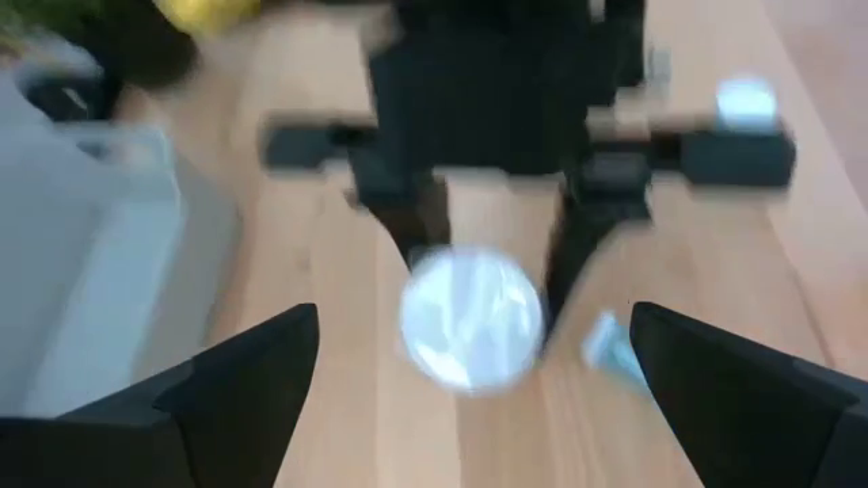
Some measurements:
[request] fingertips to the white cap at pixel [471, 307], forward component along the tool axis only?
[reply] Around 2.9cm.
